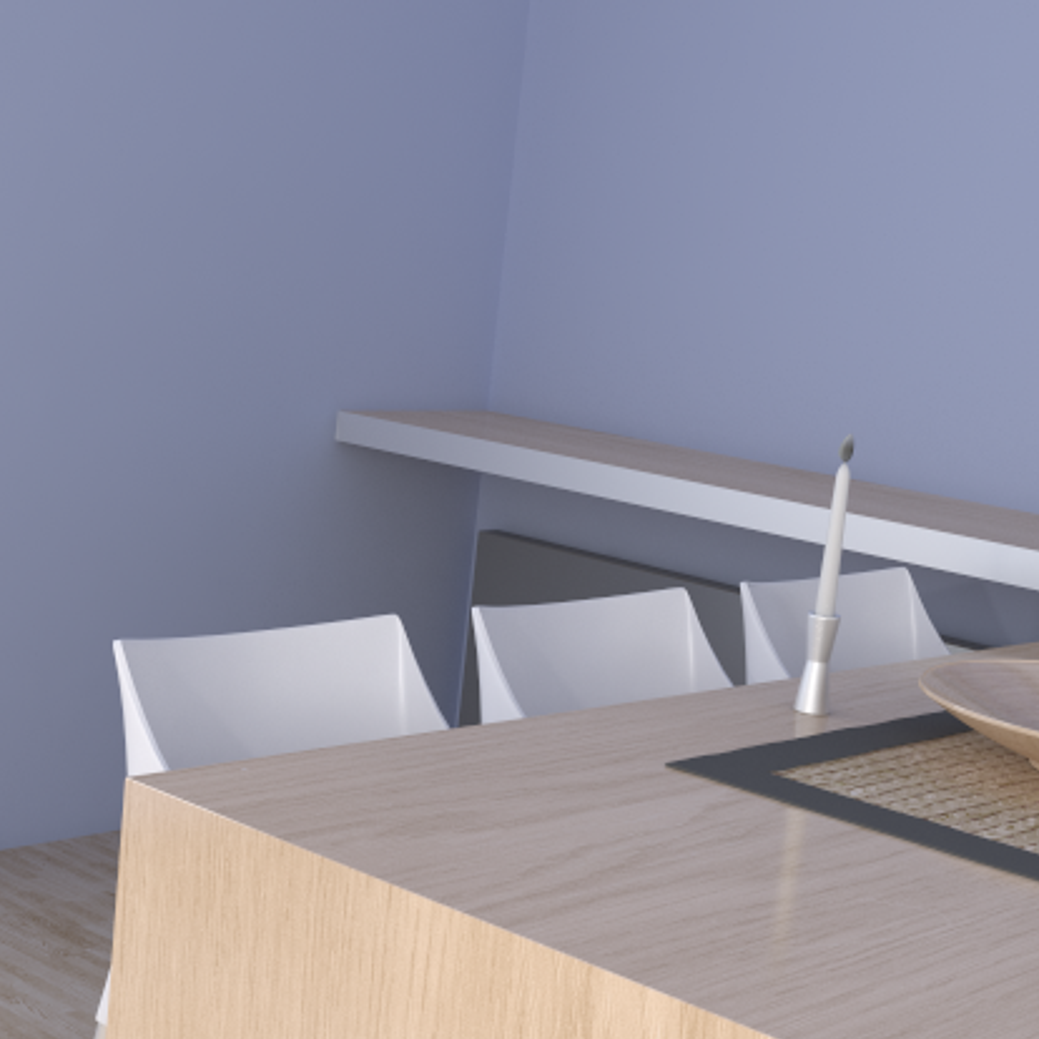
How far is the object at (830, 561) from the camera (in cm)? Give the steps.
Edges: (852, 438), (809, 715)
Actual size ≈ 34.4 cm
Size in the image = sqrt((852 - 809)^2 + (715 - 438)^2) = 280 px
Focal length ≈ 2230 px
Depth = focal length * actual size / size in the image = 2230 * 34.4 / 280 = 274.0 cm
